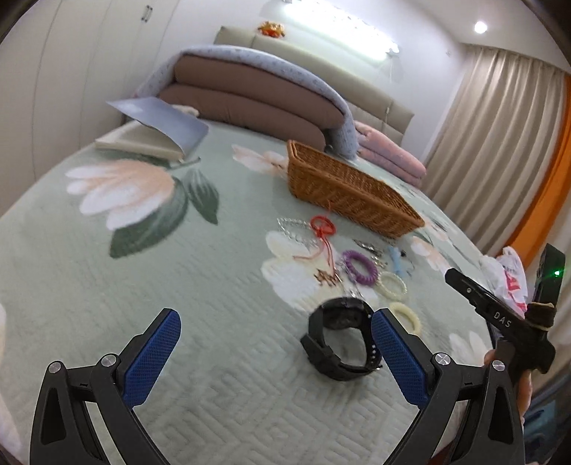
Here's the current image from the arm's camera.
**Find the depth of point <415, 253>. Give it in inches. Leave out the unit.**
16.3

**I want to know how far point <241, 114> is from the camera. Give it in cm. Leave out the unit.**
67.5

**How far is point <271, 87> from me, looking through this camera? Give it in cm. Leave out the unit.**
65.6

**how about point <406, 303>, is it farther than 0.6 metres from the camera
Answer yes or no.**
no

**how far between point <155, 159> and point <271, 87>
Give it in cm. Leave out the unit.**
52.7

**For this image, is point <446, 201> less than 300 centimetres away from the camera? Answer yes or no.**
yes

